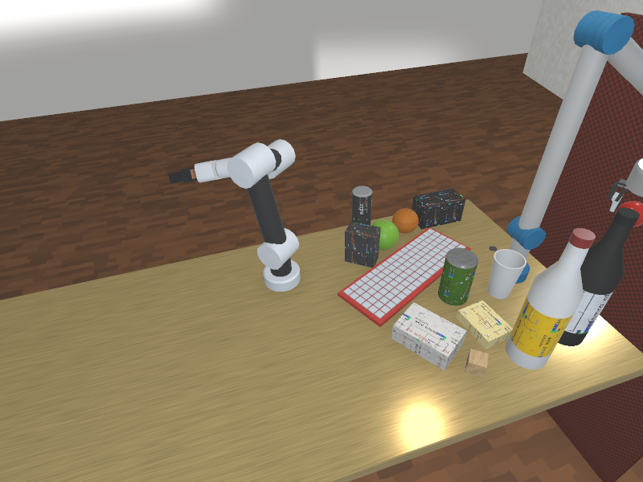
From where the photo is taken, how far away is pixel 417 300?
90.0cm

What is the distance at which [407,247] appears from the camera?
1022 millimetres

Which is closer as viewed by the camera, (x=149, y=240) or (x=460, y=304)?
(x=460, y=304)

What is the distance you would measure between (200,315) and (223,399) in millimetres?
225

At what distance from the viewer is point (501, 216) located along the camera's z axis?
8.672ft

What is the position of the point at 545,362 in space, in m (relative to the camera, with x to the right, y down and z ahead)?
(0.428, 0.233, 0.747)

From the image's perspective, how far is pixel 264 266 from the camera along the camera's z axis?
1.008m

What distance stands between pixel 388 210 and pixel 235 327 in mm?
2035

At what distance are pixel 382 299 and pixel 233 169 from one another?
0.429 m

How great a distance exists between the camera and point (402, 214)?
105.9 cm

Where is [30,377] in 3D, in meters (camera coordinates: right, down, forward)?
(-0.578, 0.272, 0.775)

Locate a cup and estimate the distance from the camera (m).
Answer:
(503, 274), 0.841 m

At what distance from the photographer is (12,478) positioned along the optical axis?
63.2cm

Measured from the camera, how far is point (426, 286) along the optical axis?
920mm

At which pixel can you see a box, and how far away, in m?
(438, 208), 1.076 m

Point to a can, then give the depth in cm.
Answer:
[457, 276], 82.4 cm

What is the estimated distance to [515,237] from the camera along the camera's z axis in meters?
0.872

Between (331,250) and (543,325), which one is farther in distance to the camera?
(331,250)

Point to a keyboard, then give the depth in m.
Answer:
(399, 276), 0.942 m

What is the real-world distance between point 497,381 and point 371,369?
23.6 cm
